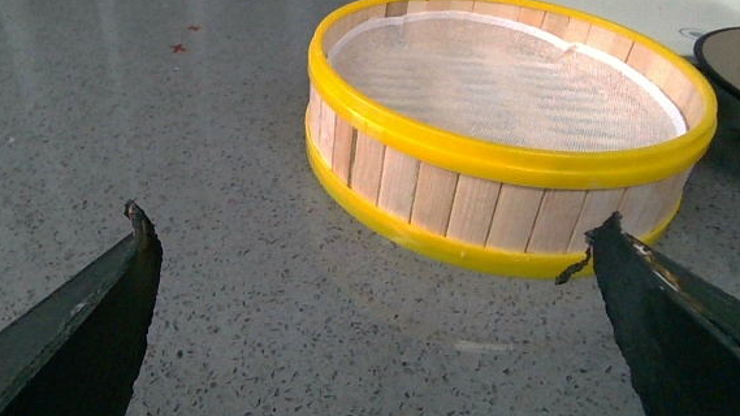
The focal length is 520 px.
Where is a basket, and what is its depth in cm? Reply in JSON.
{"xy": [484, 203], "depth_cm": 22.1}
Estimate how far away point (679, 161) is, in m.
0.223
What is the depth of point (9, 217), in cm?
25.6
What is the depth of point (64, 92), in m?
0.366
